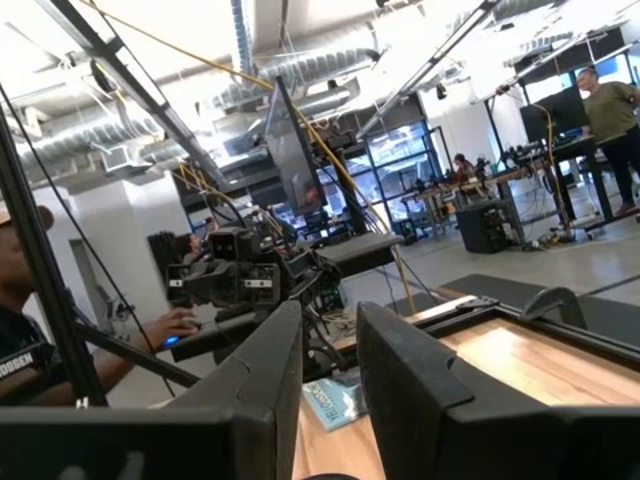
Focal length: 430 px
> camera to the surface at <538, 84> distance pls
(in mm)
~5385 mm
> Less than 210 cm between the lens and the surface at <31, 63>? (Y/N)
N
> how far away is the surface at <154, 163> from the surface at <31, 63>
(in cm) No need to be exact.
~208 cm
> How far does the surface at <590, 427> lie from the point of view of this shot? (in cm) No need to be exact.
~4 cm
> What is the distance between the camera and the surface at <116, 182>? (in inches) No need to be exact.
~213 in
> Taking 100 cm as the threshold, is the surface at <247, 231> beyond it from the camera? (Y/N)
N
